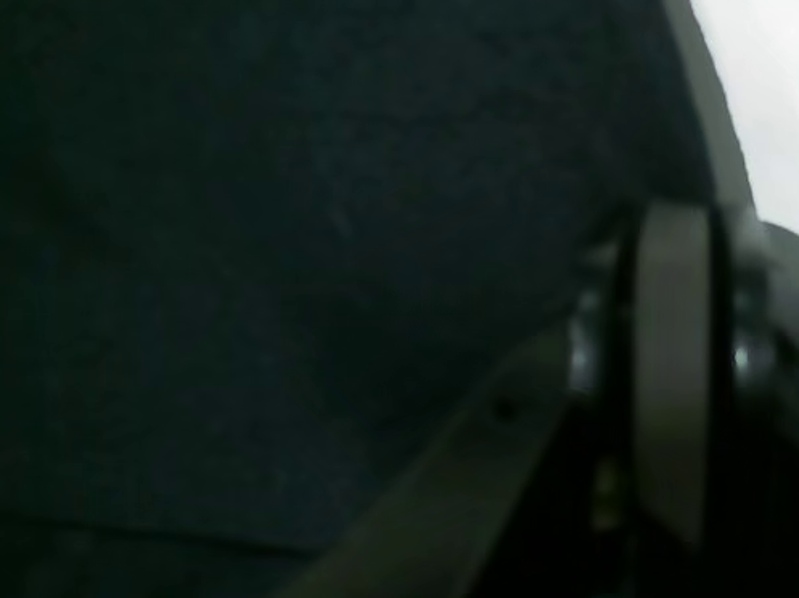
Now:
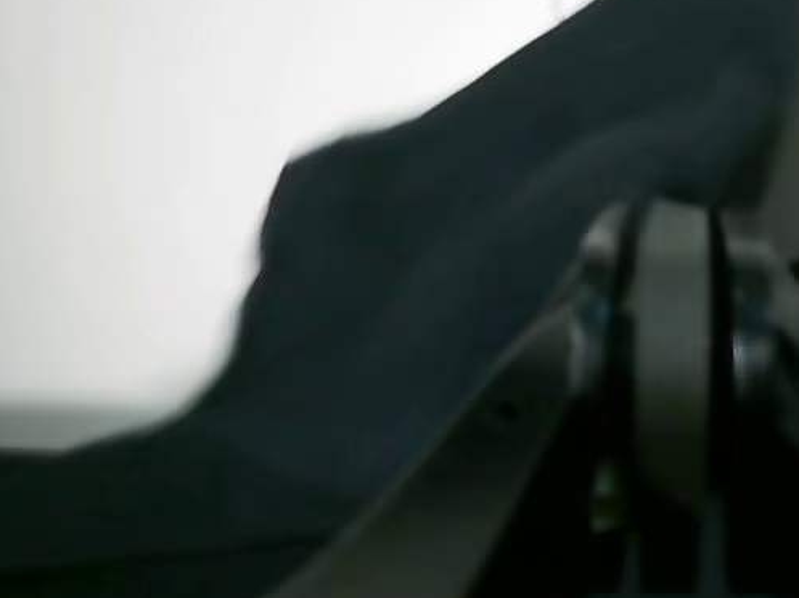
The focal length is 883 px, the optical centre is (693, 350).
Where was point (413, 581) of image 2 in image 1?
on the gripper
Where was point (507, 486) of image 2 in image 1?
on the gripper
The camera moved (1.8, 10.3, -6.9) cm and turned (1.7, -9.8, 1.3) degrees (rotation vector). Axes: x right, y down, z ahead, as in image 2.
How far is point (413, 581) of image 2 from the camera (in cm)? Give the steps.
Same point in image 1: it moves with the camera, so can't triangulate
Depth by eye ≈ 6.5 cm
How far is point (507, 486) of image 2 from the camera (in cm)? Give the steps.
Same point in image 1: it moves with the camera, so can't triangulate
Depth by eye ≈ 7.5 cm
